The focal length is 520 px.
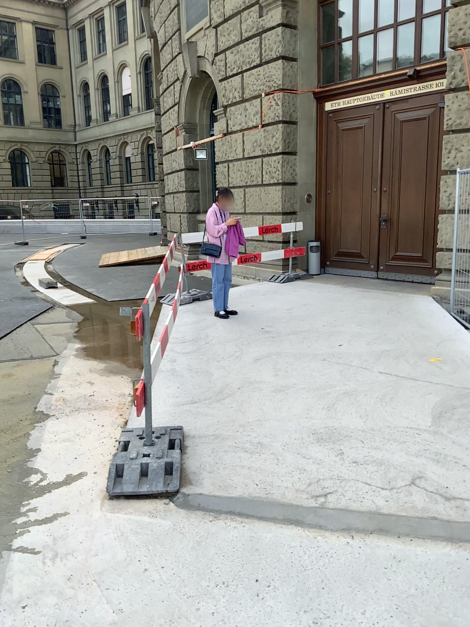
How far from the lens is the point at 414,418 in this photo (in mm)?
3723

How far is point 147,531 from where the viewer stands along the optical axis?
255cm

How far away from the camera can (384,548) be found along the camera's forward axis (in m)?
2.44

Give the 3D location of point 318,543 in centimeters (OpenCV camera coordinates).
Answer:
(39, 110, 247)

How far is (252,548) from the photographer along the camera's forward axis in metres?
2.43

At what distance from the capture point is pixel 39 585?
219 cm

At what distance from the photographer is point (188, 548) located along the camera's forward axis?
243cm

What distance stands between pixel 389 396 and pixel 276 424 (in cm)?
101

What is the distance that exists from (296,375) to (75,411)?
1.87 metres

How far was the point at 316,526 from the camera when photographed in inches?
102

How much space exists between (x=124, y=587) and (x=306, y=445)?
1.53 meters

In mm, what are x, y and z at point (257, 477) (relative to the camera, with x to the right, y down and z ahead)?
(121, 956, 3004)

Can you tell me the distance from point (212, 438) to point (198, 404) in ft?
1.94

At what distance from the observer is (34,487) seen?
296 centimetres

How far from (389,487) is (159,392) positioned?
207 centimetres

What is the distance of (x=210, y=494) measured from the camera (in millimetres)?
2842

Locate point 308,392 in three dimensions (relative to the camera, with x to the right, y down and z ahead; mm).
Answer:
(588, 651, 4227)
